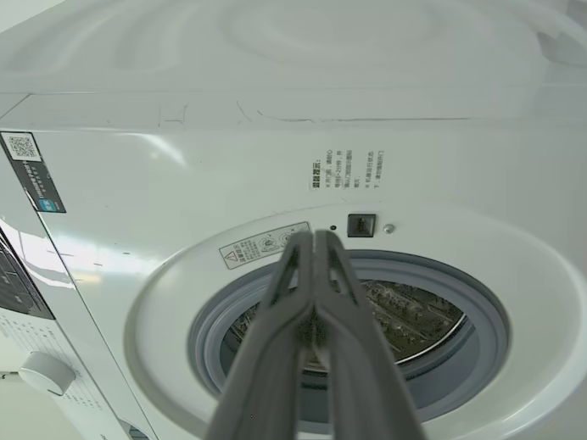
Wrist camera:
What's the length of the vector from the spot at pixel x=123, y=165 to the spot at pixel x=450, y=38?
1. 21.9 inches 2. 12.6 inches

2.

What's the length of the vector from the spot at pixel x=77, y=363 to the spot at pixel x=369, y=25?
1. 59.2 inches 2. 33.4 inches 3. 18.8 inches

3.

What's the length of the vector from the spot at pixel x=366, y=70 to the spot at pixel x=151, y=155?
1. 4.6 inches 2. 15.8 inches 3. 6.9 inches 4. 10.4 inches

3.

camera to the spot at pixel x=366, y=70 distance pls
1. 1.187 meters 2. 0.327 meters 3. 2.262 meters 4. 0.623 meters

2.

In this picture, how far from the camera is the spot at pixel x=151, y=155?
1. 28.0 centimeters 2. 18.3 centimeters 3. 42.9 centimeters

1.

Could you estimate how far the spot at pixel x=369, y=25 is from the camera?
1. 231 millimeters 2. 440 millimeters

2.

